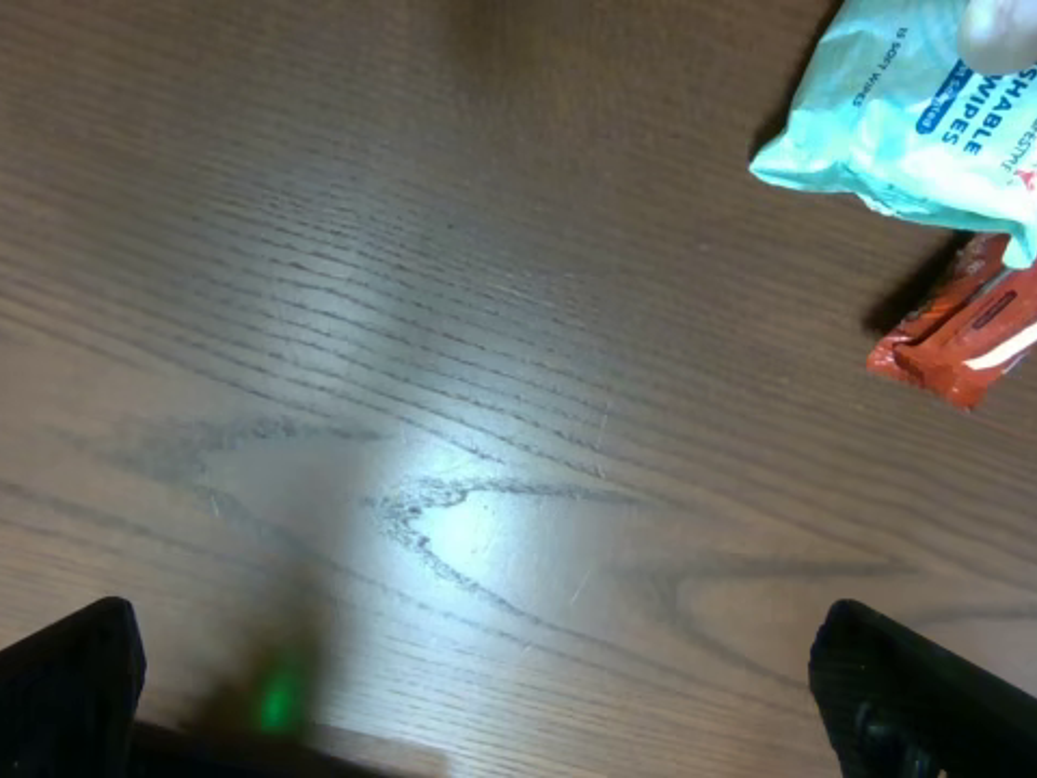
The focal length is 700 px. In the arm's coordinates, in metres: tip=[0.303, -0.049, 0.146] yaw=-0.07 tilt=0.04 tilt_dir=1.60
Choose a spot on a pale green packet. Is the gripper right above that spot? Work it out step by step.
Pale green packet: at (960, 148)
Where the gripper would land: (474, 300)
Gap right in the image ≈ 0.127 m
Gap up in the image ≈ 0.055 m
Image right, in the arm's axes = (cos(yaw), sin(yaw)) = (cos(-0.07), sin(-0.07)) = (0.998, -0.070)
Image up, in the arm's axes = (-sin(yaw), cos(yaw)) = (0.070, 0.998)
Move = gap right × image right + gap up × image up = 0.127 × (0.998, -0.070) + 0.055 × (0.070, 0.998) = (0.131, 0.046) m
New position = tip + move = (0.303, -0.049) + (0.131, 0.046) = (0.434, -0.003) m
Distance to move = √(0.131² + 0.046²) = 0.139 m
Lined up (within 0.02 m)? 0.139 ≥ 0.02, so no
